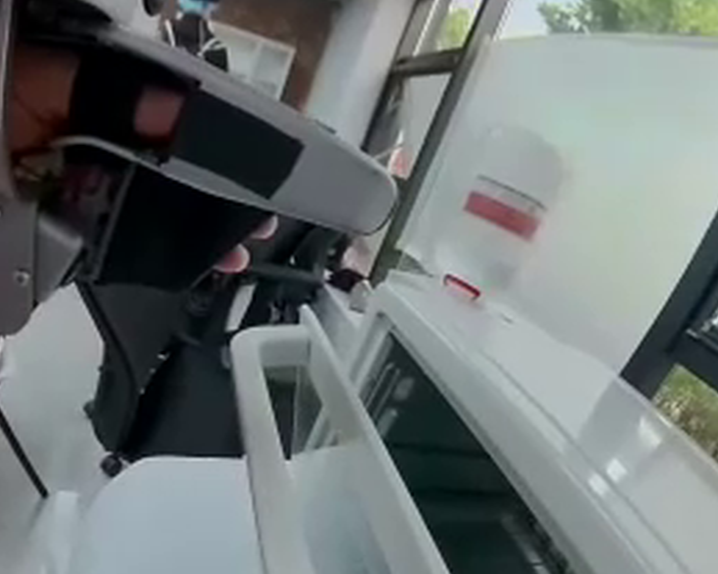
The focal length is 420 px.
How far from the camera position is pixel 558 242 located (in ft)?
5.144

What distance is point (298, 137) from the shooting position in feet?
0.406

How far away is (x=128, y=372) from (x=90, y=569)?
485mm

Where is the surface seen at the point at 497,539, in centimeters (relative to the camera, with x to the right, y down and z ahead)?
(14.7, 24.4, 36.1)

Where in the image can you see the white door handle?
[289, 503]

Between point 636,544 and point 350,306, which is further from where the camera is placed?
point 350,306

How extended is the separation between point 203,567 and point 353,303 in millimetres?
2094

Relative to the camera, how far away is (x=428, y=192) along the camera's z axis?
95.73 inches

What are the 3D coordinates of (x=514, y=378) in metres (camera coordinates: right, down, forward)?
(0.078, 0.043, 0.202)

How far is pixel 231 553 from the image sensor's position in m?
0.321

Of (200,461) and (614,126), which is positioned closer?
(200,461)

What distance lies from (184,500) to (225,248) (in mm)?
323

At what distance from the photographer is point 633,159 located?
1.364m

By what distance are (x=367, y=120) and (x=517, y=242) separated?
2.380 meters

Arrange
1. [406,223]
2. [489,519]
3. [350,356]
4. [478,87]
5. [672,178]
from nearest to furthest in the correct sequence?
[350,356] < [489,519] < [672,178] < [478,87] < [406,223]

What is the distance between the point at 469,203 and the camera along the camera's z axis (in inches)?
43.43

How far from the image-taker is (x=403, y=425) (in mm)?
321

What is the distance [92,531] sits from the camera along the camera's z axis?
0.286 meters
